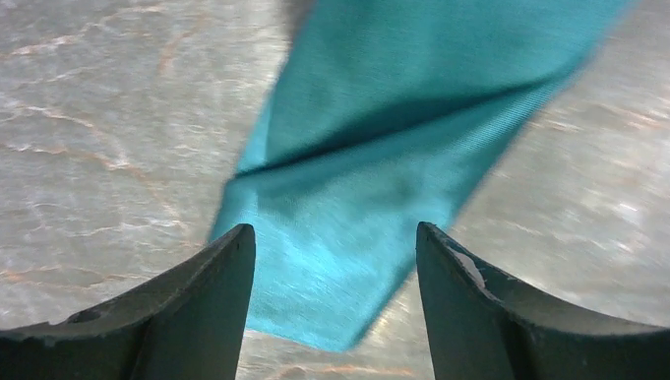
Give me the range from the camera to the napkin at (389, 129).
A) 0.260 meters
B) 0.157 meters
B
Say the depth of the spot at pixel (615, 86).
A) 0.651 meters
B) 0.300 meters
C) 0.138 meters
C
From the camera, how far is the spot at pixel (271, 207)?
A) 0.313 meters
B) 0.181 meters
B
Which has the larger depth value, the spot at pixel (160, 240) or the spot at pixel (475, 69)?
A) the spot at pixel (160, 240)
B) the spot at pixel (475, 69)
A
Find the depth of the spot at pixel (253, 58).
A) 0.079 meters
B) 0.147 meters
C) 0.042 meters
B
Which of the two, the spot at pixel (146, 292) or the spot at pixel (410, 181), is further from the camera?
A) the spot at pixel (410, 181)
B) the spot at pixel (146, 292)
A
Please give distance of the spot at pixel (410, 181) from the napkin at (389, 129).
0.024 meters
